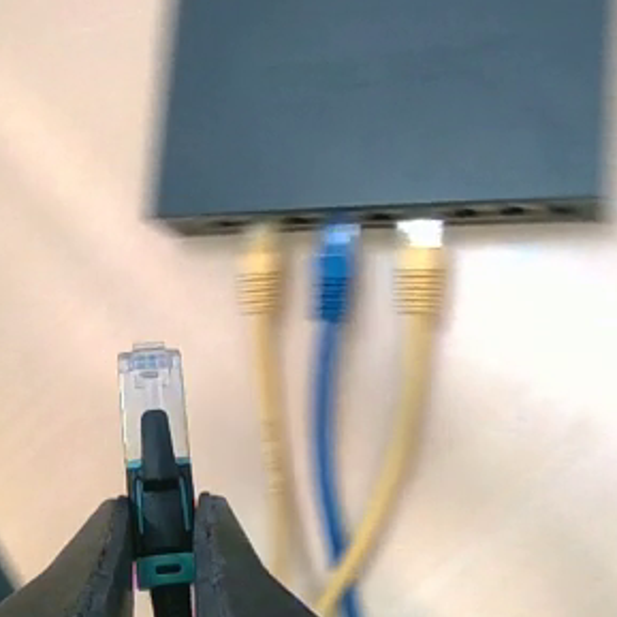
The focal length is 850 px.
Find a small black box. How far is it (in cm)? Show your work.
Location: (398, 73)
Opposite edges: (168, 71), (608, 55)
Size in the image = √((608 − 168)² + (71 − 55)²) = 440 px
Real size ≈ 15.2 cm
Distance from the camera = focal length × real size ÷ size in the image = 850 × 15.2 ÷ 440 = 29.4 cm
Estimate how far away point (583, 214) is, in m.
0.266
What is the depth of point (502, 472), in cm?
27.6
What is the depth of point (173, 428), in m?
0.151
